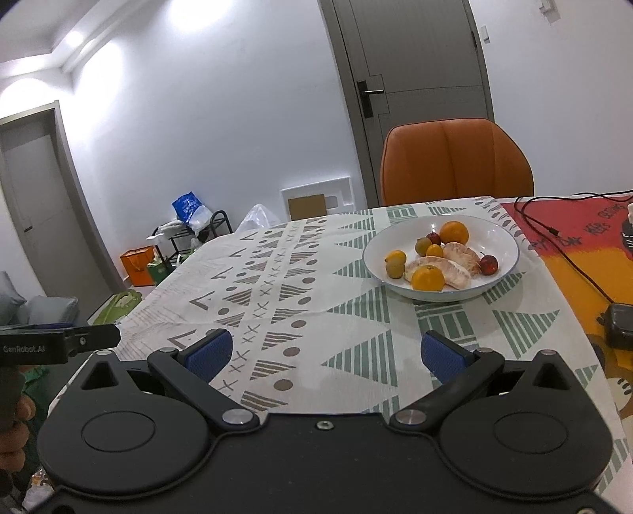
nearest to cam (pixel 117,226|pixel 498,189) = pixel 498,189
range pixel 454,269 to pixel 278,230 (cm) = 42.4
direct distance pixel 117,132–pixel 498,189 (cm) = 264.9
pixel 258,80 depth (from camera) (cm) = 156.8
range to pixel 278,230 (cm) = 66.1
farther from camera (pixel 454,269 vs pixel 497,75) = pixel 497,75
depth at pixel 117,132 (cm) = 184.0
3D distance between pixel 497,75 and pixel 117,226 (cm) = 321.9
